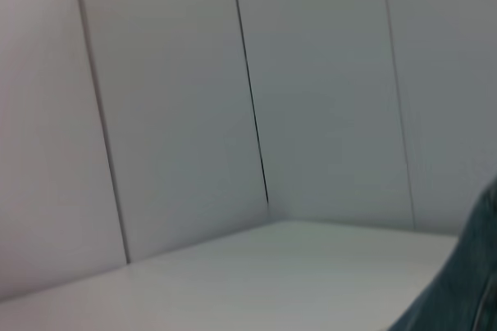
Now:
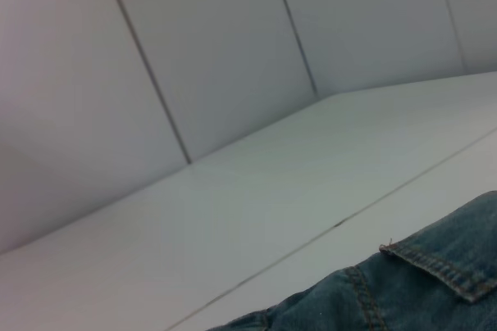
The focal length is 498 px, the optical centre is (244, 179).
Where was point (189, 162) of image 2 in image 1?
[129, 262]
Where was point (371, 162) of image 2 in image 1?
[320, 310]
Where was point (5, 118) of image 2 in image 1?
out of view
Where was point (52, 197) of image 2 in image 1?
out of view
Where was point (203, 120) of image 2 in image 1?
[153, 220]
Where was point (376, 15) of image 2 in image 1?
[338, 157]
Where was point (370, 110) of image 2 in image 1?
[321, 246]
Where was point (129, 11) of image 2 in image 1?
[103, 102]
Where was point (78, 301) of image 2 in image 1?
out of view
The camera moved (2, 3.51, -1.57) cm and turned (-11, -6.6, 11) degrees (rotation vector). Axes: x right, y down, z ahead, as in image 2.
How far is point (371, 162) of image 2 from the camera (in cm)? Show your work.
Match in image 1: (320, 310)
Lens distortion: small
With the camera's turn undone = (320, 310) rotated by (11, 6.6, -11) degrees = (391, 192)
Parallax in y = 192 - 162 = 30 px
Pixels from centre = 192 - 179 = 13 px
Depth = (focal length × move down - pixels from centre × move ahead) / parallax = (498 × 3.51 - 13 × (-1.57)) / 30 = (1747.98 - (-20.41)) / 30 = 1768.39 / 30 = 58.9 cm
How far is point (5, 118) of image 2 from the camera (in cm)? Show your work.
Match in image 1: out of view, so can't triangulate
Estimated depth ≈ 86.6 cm
